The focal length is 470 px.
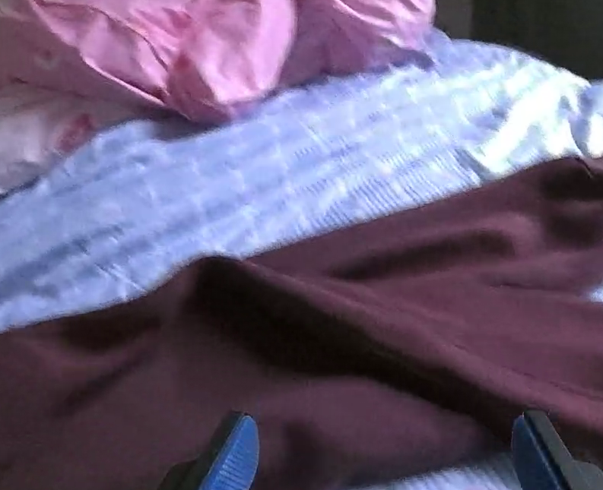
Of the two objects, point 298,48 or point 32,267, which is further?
point 298,48

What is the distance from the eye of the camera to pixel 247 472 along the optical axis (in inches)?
4.23

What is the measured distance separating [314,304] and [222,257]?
0.256ft

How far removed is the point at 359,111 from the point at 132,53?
1.129ft

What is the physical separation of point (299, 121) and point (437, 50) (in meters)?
0.440

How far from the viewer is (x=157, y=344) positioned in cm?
34.7

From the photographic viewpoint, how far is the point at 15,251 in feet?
1.577

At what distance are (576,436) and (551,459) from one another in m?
0.200

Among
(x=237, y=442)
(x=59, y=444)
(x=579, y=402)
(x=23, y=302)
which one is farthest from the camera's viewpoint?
(x=23, y=302)

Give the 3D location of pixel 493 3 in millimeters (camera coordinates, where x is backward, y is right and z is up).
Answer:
(-1756, 796, 1108)

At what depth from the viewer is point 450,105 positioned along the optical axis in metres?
0.608

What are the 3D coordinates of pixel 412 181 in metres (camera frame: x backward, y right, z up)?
(-0.488, 0.117, 0.069)

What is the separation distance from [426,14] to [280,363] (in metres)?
0.742

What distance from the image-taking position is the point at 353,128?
1.896 feet

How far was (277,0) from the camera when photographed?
718 mm

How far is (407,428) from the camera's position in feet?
0.836

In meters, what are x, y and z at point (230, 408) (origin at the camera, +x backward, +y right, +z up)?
(-0.304, -0.052, -0.110)

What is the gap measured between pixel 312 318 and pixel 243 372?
0.069 meters

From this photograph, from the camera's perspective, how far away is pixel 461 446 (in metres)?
0.251

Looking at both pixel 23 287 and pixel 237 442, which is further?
pixel 23 287

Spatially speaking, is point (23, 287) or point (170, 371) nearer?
point (170, 371)

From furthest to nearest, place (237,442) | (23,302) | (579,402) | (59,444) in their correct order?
(23,302) → (59,444) → (579,402) → (237,442)

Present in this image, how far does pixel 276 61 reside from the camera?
2.316ft
